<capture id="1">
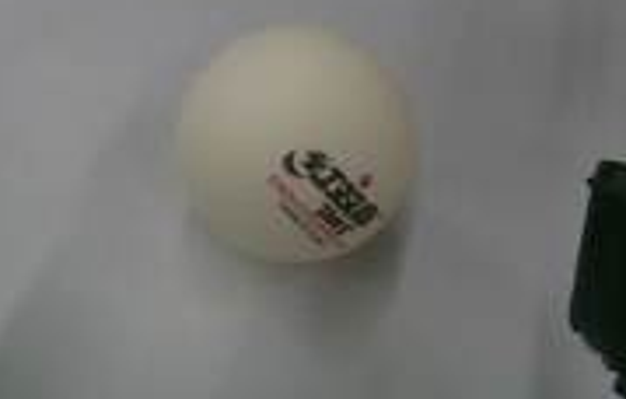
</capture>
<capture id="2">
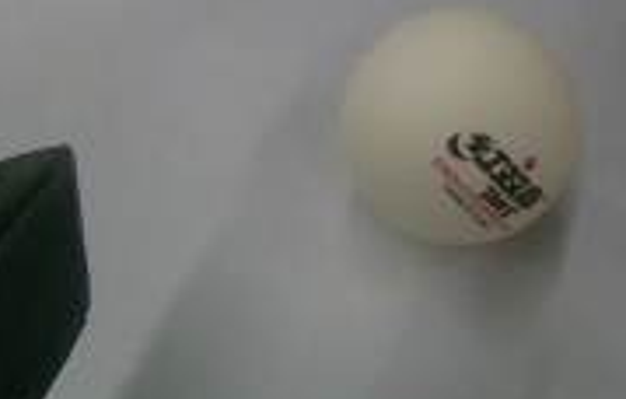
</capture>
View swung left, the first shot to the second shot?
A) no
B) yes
B

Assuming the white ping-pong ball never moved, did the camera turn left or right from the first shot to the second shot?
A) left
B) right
A

